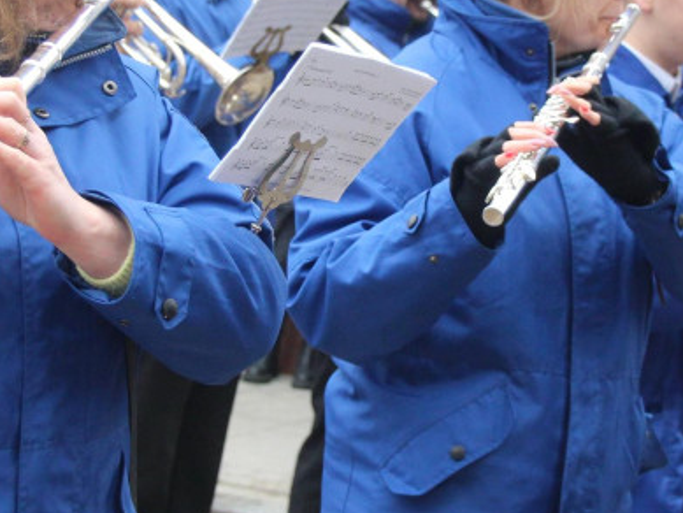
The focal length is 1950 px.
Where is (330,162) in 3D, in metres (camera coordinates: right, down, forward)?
(-0.02, -0.14, 2.91)

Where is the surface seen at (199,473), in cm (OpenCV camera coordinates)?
(-40, 60, 546)

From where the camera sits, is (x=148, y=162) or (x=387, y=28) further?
(x=387, y=28)

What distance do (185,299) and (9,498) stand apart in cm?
31

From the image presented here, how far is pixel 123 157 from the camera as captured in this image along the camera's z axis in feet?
8.26

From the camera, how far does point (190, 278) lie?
7.72ft

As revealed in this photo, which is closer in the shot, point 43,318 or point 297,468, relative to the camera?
point 43,318

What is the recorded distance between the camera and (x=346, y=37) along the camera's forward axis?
569 centimetres

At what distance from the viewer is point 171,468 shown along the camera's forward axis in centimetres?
535

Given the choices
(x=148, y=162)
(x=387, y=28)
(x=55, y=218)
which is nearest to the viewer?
(x=55, y=218)

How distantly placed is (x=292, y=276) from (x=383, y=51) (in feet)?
10.9

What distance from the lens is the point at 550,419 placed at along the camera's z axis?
10.3ft

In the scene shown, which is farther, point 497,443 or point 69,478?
point 497,443

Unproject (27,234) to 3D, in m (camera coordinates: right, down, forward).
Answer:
(-0.37, -0.03, 2.33)

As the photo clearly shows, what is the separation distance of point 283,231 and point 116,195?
404 cm

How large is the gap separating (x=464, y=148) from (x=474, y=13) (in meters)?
0.26

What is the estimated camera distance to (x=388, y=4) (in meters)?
7.03

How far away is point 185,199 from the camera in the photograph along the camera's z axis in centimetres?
261

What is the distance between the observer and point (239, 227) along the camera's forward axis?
2.54 metres

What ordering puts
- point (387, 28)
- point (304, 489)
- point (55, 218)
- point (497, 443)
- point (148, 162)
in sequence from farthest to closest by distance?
point (387, 28) > point (304, 489) > point (497, 443) > point (148, 162) > point (55, 218)

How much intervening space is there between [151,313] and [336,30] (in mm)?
3493

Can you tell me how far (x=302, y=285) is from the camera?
315 cm

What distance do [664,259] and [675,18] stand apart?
3.56 ft
